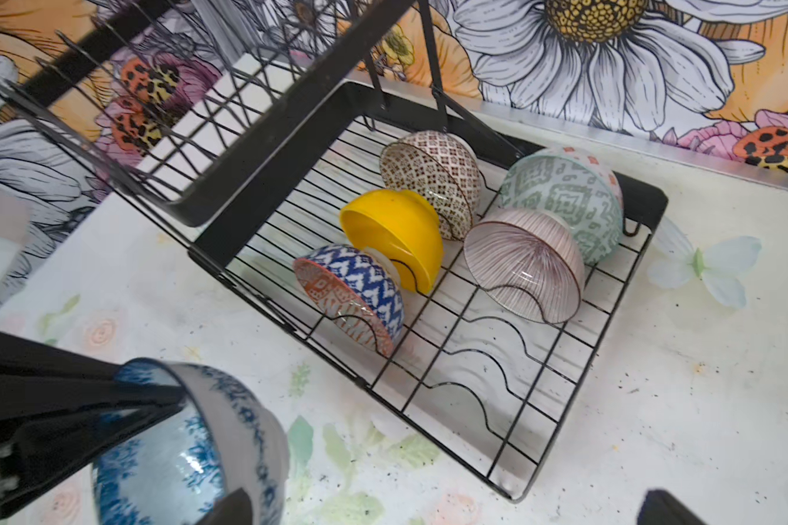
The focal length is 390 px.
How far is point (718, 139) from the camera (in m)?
0.45
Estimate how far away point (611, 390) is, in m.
0.36
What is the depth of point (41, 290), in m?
0.53
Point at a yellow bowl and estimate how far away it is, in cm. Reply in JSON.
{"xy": [389, 221], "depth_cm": 33.8}
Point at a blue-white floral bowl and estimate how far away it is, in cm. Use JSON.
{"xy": [216, 448], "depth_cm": 15.4}
